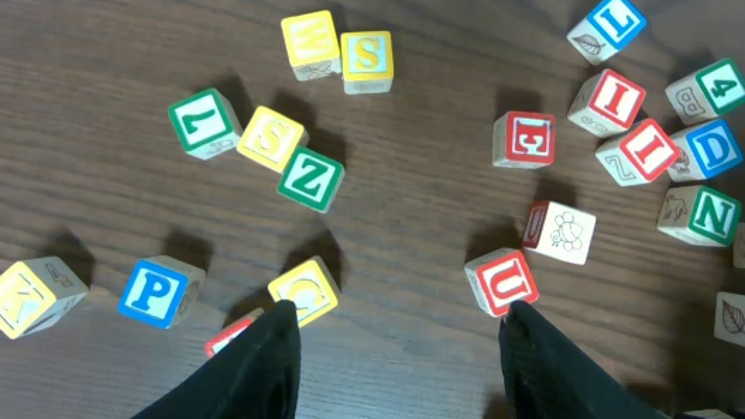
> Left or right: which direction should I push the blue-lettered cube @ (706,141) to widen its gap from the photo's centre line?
Right.
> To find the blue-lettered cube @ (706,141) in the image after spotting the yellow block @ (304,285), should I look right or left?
Right.
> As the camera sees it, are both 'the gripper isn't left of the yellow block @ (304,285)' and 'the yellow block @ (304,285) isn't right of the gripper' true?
Yes.
